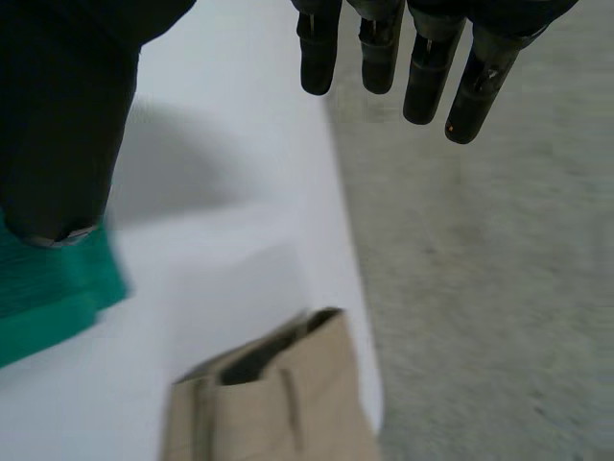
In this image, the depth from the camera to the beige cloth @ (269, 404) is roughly 0.20 m.
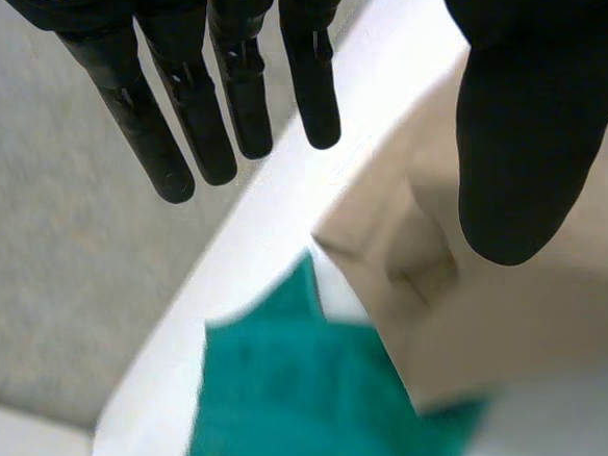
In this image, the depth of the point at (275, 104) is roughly 0.65 m.
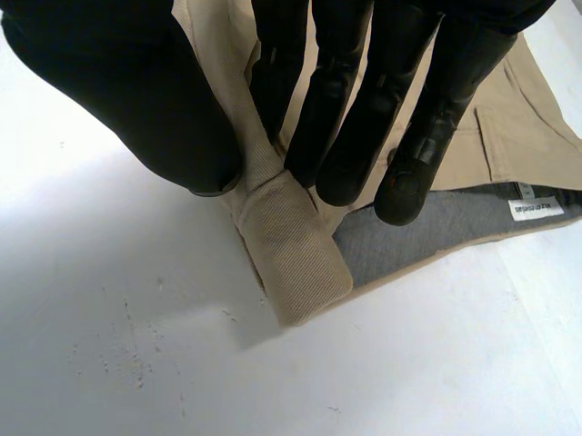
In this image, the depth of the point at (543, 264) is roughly 0.27 m.
